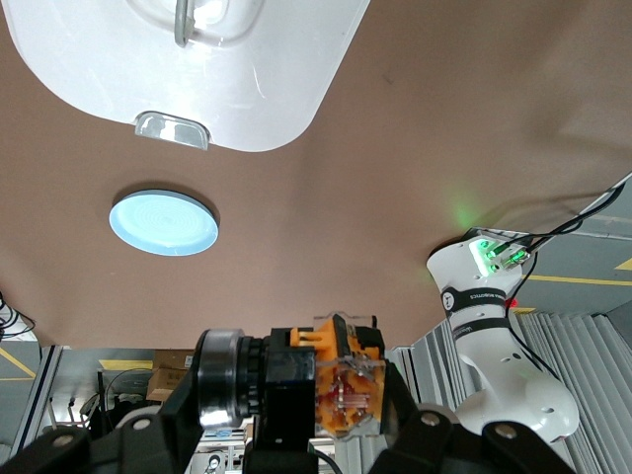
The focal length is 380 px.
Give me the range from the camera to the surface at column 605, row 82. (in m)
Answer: 0.51 m
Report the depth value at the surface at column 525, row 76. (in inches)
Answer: 20 in
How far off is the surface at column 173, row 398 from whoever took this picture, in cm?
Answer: 13 cm
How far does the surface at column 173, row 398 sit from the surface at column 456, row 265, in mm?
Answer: 741 mm
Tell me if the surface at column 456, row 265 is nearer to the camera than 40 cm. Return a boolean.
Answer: false
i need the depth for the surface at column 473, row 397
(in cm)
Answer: 69 cm
